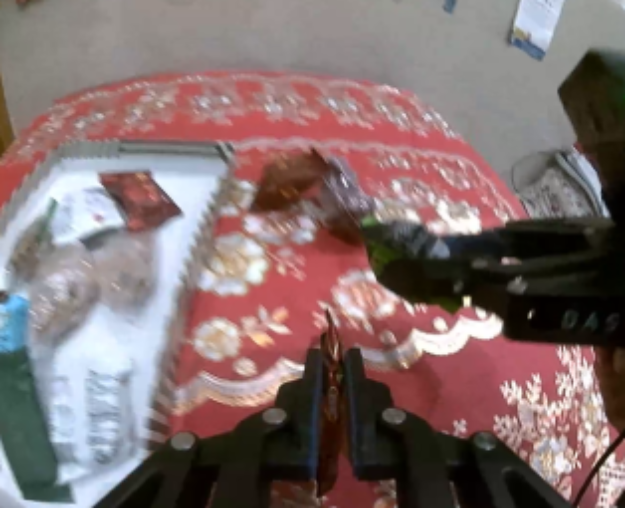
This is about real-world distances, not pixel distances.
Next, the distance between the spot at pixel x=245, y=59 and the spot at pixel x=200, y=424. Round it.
61 cm

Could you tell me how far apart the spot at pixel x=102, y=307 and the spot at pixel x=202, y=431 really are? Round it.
10 cm

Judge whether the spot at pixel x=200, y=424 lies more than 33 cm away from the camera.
no

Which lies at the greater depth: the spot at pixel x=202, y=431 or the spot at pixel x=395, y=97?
the spot at pixel x=395, y=97

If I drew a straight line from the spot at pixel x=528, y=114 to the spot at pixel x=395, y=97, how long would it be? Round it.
58 cm

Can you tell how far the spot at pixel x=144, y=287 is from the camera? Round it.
16 cm

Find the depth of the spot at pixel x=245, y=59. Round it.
50 cm

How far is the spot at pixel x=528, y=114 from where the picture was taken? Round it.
71 cm

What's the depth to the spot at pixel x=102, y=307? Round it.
15 cm

